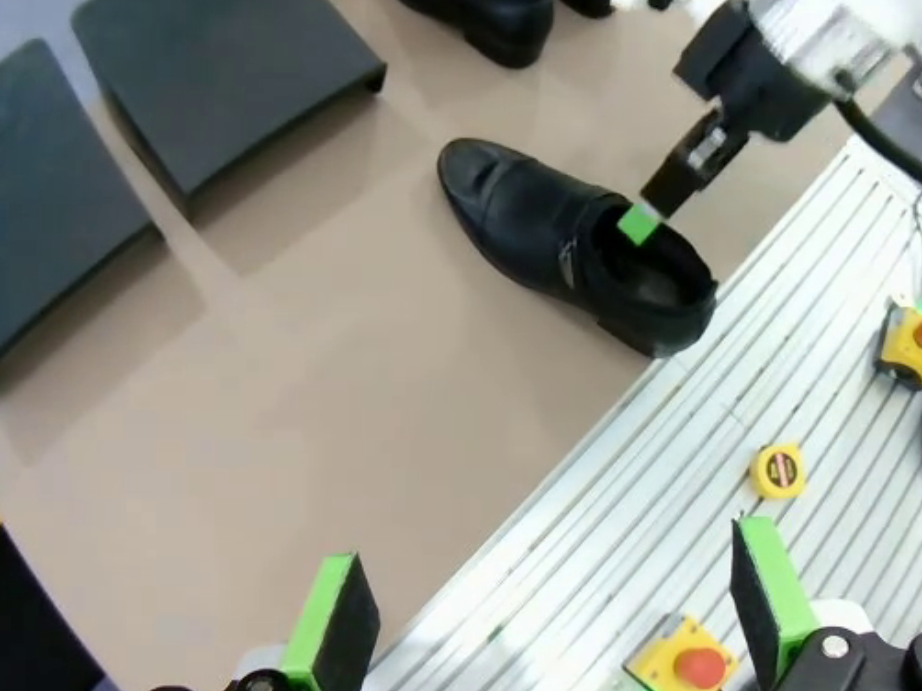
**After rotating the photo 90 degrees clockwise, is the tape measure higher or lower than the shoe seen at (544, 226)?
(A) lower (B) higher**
A

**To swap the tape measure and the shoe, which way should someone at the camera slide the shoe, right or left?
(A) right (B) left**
A

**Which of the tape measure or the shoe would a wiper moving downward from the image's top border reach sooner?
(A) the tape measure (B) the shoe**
B

